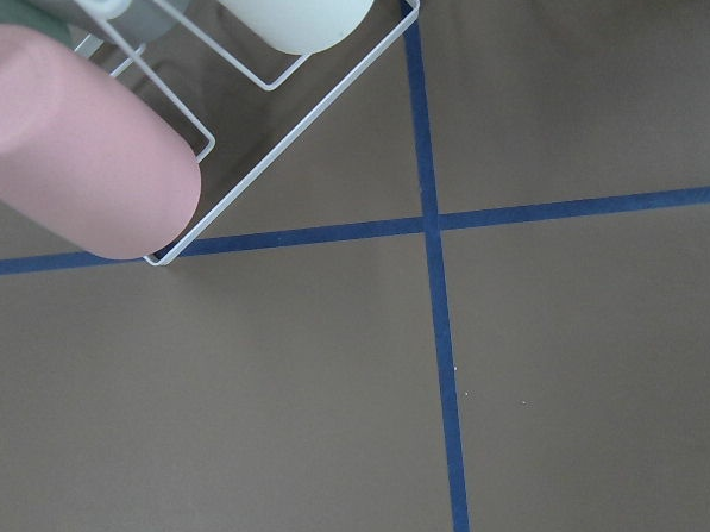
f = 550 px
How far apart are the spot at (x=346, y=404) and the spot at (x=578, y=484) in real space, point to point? 14.9 centimetres.
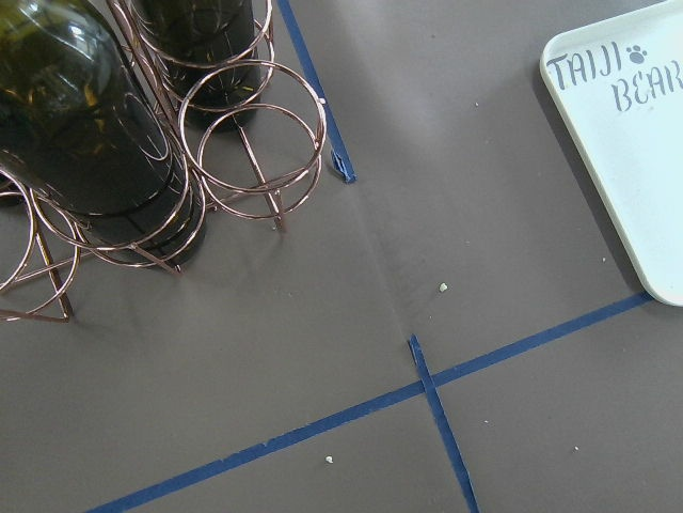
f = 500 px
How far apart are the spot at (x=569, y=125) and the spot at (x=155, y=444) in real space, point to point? 43.4 centimetres.
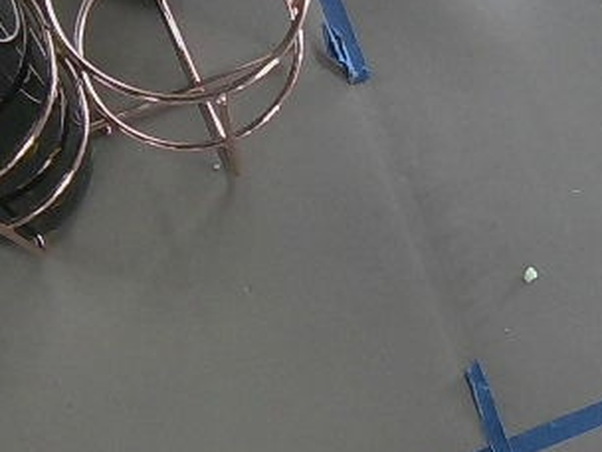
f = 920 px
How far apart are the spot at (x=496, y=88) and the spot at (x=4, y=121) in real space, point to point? 22.6 centimetres.
